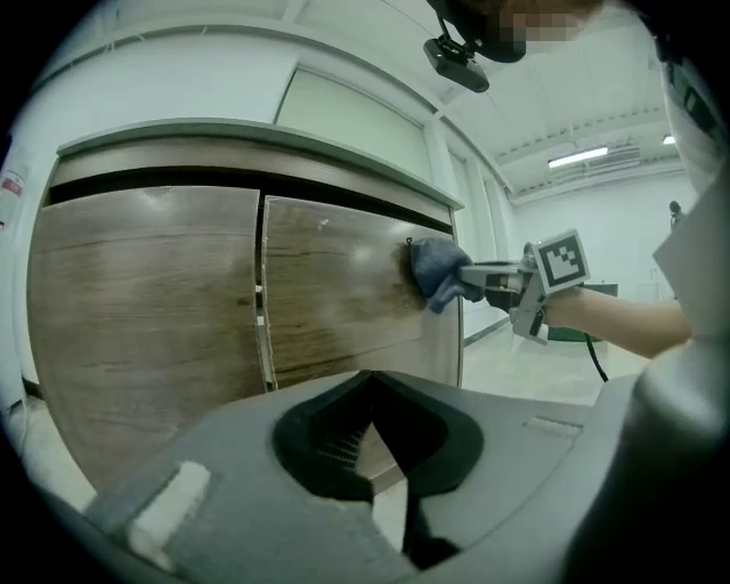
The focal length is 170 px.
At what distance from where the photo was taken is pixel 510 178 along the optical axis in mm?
2466

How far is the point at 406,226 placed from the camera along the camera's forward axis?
0.905 feet

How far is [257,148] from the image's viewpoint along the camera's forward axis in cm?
15.3

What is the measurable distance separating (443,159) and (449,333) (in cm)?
191.7

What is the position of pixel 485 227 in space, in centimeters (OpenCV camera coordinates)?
(161.2, -82.3, 196.7)

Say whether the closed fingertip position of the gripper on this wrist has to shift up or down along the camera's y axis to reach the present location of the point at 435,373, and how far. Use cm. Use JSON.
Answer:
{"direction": "down", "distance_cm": 11.4}

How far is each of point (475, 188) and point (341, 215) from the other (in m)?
2.762

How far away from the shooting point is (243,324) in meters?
0.153

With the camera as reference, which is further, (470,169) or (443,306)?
(470,169)

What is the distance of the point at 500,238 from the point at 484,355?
2.247 meters

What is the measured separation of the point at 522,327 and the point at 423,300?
16.4 cm

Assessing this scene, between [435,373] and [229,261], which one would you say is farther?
[435,373]

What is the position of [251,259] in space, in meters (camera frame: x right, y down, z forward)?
(-0.119, -0.030, 0.159)

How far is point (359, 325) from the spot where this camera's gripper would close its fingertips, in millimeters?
112

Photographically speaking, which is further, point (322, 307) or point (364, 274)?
point (364, 274)

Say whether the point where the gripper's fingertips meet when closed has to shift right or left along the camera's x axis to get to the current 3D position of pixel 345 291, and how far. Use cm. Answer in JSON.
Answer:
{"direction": "left", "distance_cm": 3.3}

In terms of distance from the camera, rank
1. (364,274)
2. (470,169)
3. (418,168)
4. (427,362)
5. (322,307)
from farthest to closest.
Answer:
(470,169)
(418,168)
(427,362)
(364,274)
(322,307)

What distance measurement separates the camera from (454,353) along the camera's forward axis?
13.44 inches

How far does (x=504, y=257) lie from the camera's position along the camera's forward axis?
2.363 metres

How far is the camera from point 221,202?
140mm

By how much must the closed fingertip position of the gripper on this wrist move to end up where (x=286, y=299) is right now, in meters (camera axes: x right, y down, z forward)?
(-0.093, -0.042, 0.066)

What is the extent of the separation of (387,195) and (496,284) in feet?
0.711

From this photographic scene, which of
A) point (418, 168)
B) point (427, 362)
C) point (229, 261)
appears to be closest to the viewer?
point (229, 261)

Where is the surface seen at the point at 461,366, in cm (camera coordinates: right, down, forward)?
(22.9, 18.8, 35.9)

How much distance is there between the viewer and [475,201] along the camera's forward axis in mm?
2038

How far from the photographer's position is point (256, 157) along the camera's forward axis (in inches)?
6.04

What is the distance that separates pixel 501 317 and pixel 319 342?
2580 mm
